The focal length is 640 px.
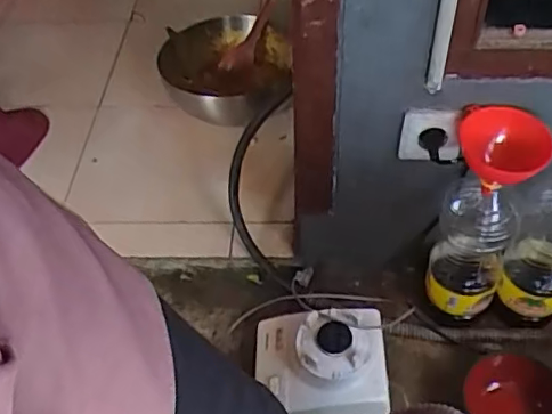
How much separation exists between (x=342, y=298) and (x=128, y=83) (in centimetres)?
55.8

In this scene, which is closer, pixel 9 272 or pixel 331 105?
pixel 9 272

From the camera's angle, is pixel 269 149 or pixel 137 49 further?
pixel 137 49

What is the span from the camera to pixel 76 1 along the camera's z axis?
4.653 feet

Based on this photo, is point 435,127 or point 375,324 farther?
point 375,324

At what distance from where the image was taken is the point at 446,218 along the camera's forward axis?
85.2 cm

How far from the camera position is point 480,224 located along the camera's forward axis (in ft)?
2.554

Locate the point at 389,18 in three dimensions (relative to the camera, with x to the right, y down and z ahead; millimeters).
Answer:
(118, -196, 654)

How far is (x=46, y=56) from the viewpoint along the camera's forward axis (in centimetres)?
130.9

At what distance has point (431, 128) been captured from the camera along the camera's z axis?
0.748 meters

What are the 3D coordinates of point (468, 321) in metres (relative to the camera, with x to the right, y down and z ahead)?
(0.284, 0.168, 0.928)

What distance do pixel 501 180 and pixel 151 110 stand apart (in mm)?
655

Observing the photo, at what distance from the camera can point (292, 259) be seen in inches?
38.38

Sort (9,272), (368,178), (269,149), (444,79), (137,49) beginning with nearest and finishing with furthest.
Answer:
(9,272) → (444,79) → (368,178) → (269,149) → (137,49)

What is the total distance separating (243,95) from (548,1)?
1.653ft

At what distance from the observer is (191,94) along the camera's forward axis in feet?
3.425

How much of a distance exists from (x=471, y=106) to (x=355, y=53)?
5.82 inches

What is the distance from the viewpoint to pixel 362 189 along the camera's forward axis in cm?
83.7

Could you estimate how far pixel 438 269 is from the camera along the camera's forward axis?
35.93 inches

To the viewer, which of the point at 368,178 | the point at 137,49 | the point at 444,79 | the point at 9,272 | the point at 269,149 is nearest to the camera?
the point at 9,272

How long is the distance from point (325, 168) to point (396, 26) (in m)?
0.225

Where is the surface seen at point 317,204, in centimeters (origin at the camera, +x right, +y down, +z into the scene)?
(6.0, -0.3, 90.5)

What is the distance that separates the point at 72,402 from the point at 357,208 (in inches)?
26.68
